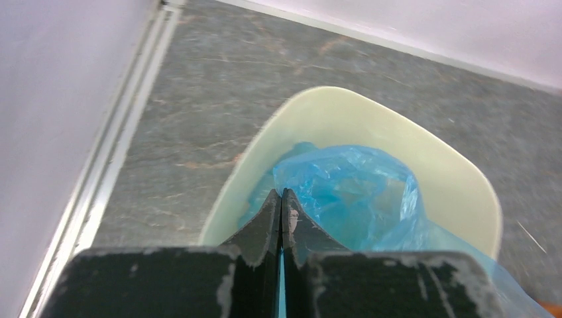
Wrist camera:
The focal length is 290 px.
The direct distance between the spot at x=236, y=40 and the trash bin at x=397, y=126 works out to 39.9 cm.
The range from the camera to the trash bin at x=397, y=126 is 25.2 cm.
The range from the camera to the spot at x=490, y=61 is 59.2 cm.
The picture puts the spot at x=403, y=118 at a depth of 24.5 cm.
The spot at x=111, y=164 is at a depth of 46.6 cm.
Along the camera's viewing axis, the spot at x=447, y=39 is 56.6 cm out.
